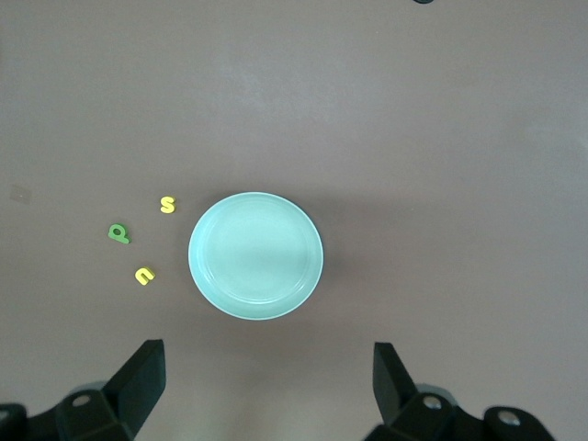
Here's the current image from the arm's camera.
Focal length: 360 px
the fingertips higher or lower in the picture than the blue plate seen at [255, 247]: lower
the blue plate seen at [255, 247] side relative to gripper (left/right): left
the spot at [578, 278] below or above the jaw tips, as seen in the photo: above
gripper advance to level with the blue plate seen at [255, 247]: 15 inches
